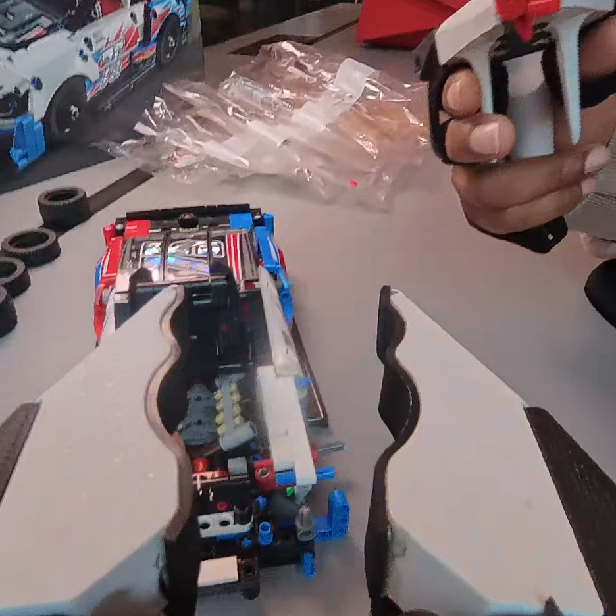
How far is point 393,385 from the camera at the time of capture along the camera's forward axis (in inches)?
4.08

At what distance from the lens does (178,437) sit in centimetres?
23.0

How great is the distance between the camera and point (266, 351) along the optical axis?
0.256 meters

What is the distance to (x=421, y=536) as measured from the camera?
6.9cm

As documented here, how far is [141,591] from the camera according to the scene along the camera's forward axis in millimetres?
65

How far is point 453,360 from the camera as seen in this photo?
10.6cm

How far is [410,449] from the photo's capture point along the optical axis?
0.083 metres

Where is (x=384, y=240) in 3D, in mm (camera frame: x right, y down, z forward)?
(64, -53, 460)

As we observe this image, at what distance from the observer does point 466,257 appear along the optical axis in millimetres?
436

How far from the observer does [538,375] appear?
1.042 feet
